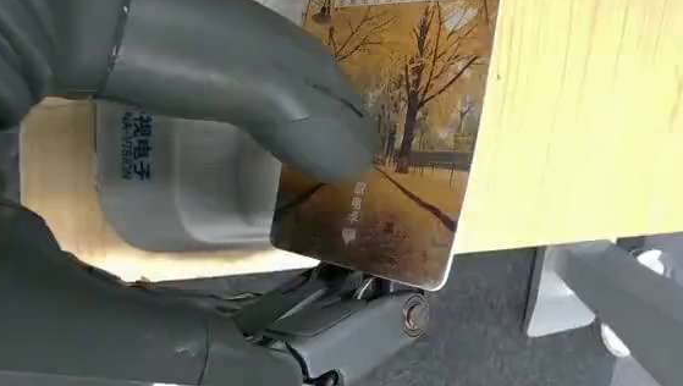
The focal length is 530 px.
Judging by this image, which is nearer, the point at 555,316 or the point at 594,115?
the point at 594,115

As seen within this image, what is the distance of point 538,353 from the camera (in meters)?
1.49

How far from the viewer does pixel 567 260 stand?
134.9 cm

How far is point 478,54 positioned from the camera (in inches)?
4.20

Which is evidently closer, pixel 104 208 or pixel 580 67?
pixel 104 208

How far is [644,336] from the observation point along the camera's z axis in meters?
1.15

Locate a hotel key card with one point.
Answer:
(402, 87)

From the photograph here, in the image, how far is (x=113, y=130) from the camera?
0.15 metres

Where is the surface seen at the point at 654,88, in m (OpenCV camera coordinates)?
(0.172, -0.057, 0.277)

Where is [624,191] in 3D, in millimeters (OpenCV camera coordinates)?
(159, -1, 287)

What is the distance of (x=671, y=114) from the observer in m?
0.29

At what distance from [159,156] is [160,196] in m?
0.01

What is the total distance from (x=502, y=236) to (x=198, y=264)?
0.14 metres

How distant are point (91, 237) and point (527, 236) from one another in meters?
0.20

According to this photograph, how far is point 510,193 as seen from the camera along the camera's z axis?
0.25m

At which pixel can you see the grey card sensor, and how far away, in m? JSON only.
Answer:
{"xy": [176, 186], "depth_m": 0.153}

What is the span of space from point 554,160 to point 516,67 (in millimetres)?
55

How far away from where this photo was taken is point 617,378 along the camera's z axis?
67.95 inches

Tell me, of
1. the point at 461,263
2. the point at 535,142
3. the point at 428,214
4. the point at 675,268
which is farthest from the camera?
the point at 675,268
